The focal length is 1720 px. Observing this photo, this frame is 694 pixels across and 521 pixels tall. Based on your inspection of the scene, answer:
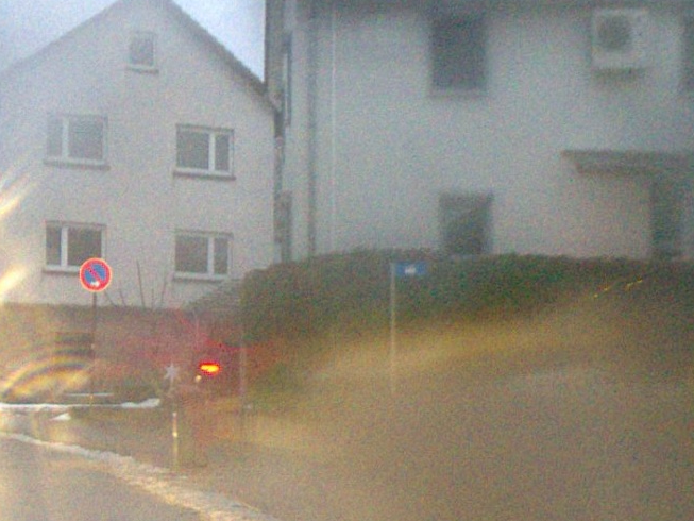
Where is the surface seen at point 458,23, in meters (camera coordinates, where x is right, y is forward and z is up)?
(1.70, 26.88, 3.47)

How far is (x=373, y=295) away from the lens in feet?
69.4

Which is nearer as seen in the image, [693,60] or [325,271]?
[325,271]

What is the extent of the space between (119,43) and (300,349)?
92.1 ft

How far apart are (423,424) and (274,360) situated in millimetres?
3835

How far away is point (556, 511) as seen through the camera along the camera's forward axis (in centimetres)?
1442

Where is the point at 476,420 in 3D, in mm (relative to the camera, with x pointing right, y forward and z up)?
(1579, 21162, -1867)

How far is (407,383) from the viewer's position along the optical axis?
21.2 metres

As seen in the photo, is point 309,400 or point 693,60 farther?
point 693,60

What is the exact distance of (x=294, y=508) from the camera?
1569cm

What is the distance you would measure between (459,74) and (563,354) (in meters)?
6.85

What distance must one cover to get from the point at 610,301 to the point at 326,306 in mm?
3531

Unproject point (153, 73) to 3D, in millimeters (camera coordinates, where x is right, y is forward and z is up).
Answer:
(-5690, 50293, 5212)

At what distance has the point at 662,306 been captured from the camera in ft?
70.6

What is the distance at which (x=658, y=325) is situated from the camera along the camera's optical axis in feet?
70.4

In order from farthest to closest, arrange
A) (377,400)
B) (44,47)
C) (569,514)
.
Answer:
(44,47)
(377,400)
(569,514)

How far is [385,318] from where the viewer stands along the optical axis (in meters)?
21.3

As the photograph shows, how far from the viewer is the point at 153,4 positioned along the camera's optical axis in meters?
50.3

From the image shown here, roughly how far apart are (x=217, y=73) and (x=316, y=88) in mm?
25033

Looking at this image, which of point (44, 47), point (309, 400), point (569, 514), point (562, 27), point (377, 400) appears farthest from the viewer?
point (44, 47)

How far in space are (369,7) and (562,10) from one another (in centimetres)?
298

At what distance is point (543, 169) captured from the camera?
88.1 ft
